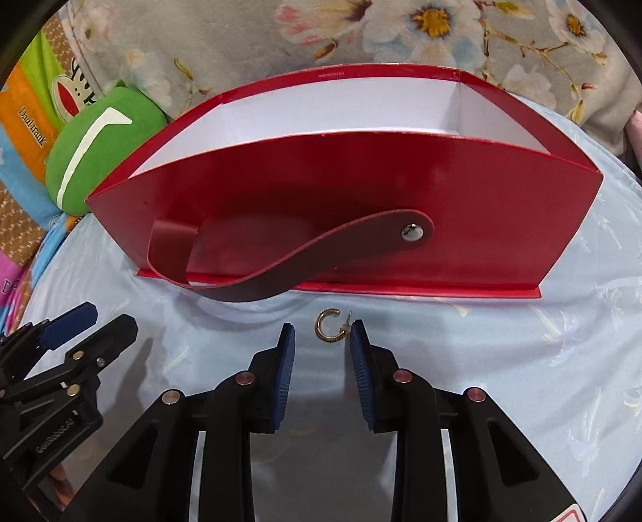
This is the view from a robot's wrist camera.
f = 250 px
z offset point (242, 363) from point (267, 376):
1.7 inches
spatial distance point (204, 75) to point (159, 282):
17.6 inches
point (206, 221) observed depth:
4.6 inches
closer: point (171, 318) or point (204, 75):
point (171, 318)
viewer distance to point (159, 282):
7.0 inches
